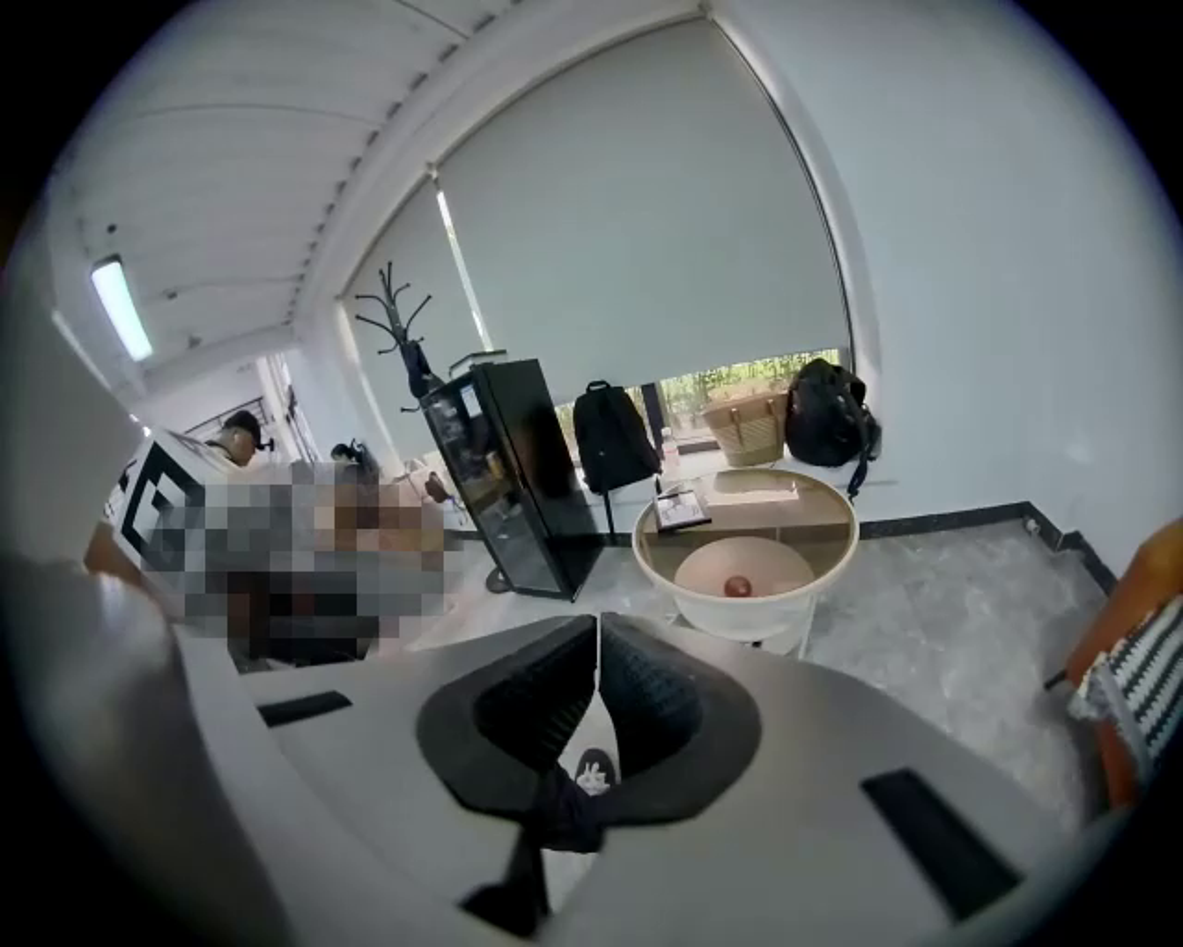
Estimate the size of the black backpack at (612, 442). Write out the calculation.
Actual size ≈ 53.0 cm
Endpoints: (592, 384), (627, 483)
Size in the image = sqrt((627 - 592)^2 + (483 - 384)^2) = 105 px
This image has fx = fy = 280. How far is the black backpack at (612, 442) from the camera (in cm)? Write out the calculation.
Depth = focal length * actual size / size in the image = 280 * 53.0 / 105 = 141.3 cm
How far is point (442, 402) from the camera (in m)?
1.075
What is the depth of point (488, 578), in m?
1.673
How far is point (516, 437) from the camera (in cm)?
110.6
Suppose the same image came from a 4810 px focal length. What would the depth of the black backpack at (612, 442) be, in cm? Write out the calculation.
Depth = focal length * actual size / size in the image = 4810 * 53.0 / 105 = 2427.9 cm
